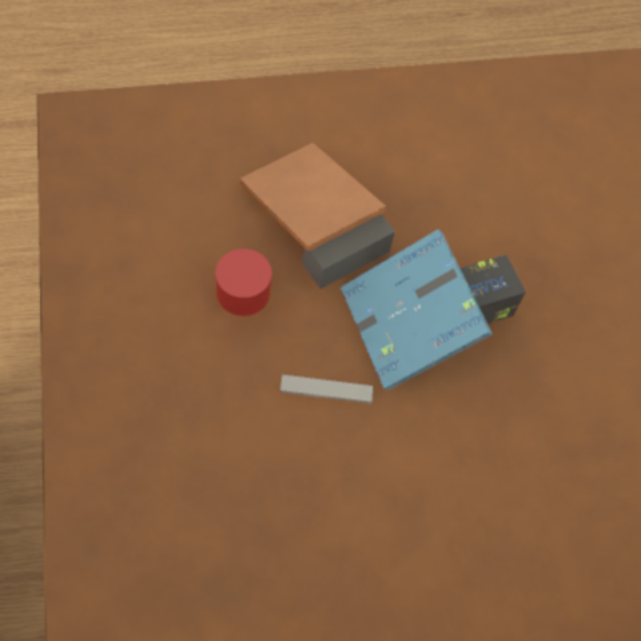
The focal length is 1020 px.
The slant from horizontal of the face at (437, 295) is 34°.
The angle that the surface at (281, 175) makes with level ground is 19°.
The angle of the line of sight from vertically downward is 27°.
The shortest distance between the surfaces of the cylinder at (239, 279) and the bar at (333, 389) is 79 mm.
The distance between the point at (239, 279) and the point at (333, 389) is 148 mm.
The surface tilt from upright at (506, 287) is 90°.
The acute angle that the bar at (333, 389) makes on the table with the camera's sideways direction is 6°.
